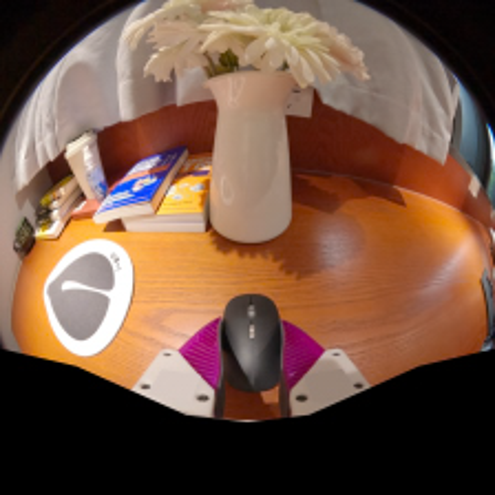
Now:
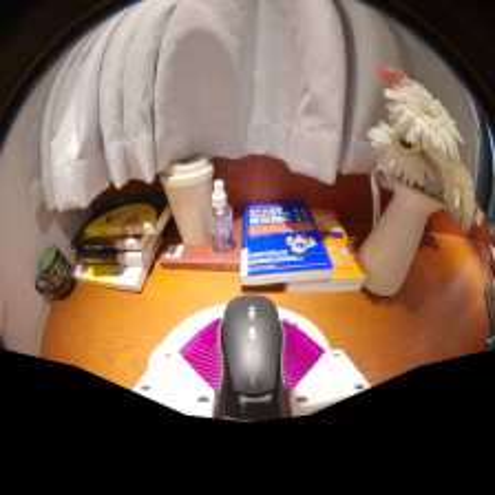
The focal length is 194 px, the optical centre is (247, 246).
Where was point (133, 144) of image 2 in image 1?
[44, 142]
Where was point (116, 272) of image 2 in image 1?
[49, 227]
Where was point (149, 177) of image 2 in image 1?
[51, 157]
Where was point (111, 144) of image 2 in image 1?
[37, 145]
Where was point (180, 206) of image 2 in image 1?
[75, 171]
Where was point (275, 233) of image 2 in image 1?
[135, 178]
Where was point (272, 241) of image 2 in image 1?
[126, 185]
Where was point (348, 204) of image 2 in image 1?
hidden
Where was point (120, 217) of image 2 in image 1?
[56, 187]
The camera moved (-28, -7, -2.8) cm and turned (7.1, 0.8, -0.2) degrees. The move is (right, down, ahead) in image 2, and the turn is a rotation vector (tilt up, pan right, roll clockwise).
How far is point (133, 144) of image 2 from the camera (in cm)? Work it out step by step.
Match in image 1: (44, 142)
Lens distortion: too large to triangulate
Estimated depth ≈ 19.0 cm
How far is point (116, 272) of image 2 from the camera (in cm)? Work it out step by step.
Match in image 1: (49, 227)
Lens distortion: too large to triangulate
Estimated depth ≈ 31.2 cm
